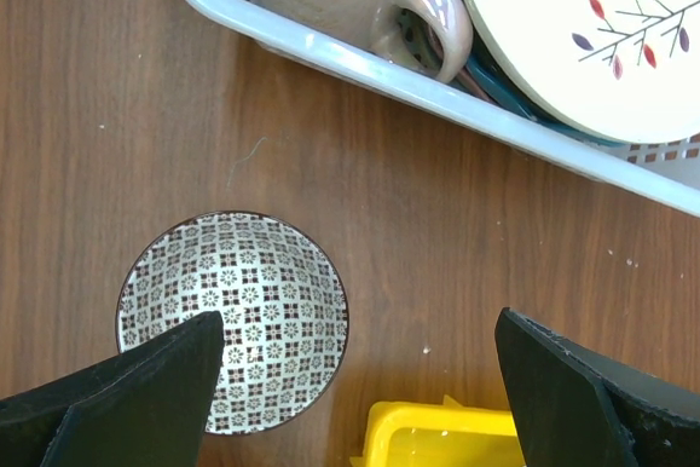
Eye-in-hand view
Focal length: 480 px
The horizontal direction the small patterned bowl near <244, 265> must move in the image to reach the mug near <351, 7> is right.
The vertical direction in the picture that takes the mug near <351, 7> to the plastic bin near <432, 459> is down.
With respect to the plastic bin near <432, 459>, the fingertips show up on the left side of the frame.
